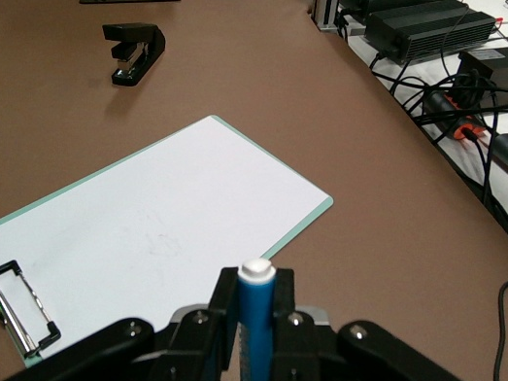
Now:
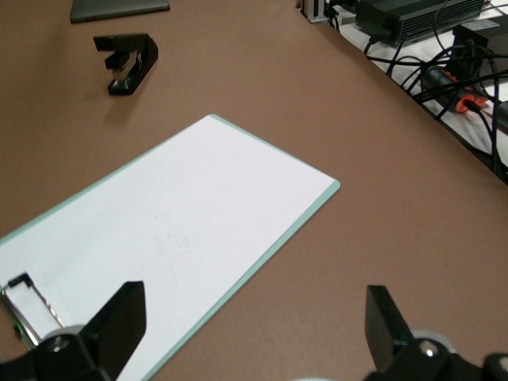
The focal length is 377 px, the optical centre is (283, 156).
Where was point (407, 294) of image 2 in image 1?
[387, 318]
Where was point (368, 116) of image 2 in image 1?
[367, 133]
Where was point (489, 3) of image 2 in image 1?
[497, 30]
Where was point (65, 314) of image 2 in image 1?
[51, 306]
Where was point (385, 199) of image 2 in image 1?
[375, 221]
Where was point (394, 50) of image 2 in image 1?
[400, 68]
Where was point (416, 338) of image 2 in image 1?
on the gripper
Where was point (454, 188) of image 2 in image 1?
[443, 216]
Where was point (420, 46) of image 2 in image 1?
[425, 66]
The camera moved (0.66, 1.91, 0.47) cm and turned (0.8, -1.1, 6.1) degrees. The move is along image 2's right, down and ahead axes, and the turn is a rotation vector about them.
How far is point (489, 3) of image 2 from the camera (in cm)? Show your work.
Same point in image 1: (497, 30)
Lens distortion: small
Without the rotation = (497, 30) rotated by (-0.8, 1.1, -6.1) degrees = (491, 12)
Disparity in y = 12 - 3 = 9 px, too small to triangulate
Estimated depth ~ 83.8 cm
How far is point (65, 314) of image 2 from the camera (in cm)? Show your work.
Same point in image 1: (51, 306)
Lens distortion: small
Without the rotation = (51, 306) rotated by (-0.8, 1.1, -6.1) degrees = (77, 334)
Disparity in y = 334 - 314 = 20 px
Pixels from centre = 334 - 156 = 178 px
Depth = (focal length * move down - pixels from centre * move ahead) / disparity = (377 * 1.91 - 178 * 0.47) / 20 = (720.07 - 83.66) / 20 = 636.41 / 20 = 31.8 cm
